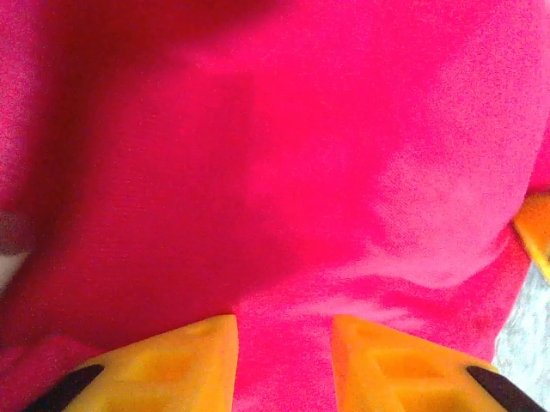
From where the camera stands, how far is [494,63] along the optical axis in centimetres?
12.5

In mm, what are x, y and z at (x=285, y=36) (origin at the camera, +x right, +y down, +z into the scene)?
(2, -43, 85)

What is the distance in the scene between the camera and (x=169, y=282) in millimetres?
90

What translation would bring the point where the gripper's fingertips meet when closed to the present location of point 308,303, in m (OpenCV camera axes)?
(0.008, -0.003, 0.019)

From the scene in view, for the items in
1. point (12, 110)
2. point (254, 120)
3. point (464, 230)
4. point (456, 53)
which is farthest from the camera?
point (464, 230)

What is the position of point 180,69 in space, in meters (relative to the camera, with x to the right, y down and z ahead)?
(-0.023, -0.032, 0.078)

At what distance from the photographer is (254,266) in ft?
0.33

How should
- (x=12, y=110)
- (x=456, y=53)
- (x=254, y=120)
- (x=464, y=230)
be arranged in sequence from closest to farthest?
(x=12, y=110) < (x=254, y=120) < (x=456, y=53) < (x=464, y=230)

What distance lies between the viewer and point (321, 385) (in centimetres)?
12.9

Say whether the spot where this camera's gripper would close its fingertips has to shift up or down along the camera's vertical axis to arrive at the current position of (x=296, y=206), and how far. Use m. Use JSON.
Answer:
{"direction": "up", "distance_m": 0.035}

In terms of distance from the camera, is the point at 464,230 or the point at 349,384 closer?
the point at 349,384

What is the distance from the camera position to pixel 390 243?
0.398ft

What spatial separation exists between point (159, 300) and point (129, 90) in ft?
0.17

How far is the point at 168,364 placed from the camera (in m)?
0.07

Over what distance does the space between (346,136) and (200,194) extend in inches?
1.87

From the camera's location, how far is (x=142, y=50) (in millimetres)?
74

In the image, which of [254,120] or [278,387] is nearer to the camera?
[254,120]

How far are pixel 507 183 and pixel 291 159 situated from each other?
115 millimetres

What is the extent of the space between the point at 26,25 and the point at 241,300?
0.08 meters

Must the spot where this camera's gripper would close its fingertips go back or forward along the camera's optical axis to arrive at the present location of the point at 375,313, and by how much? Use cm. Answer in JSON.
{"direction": "forward", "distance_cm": 3.9}

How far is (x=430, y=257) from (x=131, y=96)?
12.1 centimetres

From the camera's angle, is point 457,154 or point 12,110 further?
point 457,154

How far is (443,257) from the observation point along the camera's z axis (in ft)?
0.46

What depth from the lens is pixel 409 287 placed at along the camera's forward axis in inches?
5.45

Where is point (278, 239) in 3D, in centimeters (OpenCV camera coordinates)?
(0.0, 1.0, 10.1)

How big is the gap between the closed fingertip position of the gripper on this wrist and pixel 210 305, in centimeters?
2.2

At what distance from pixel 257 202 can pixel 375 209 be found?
0.04 meters
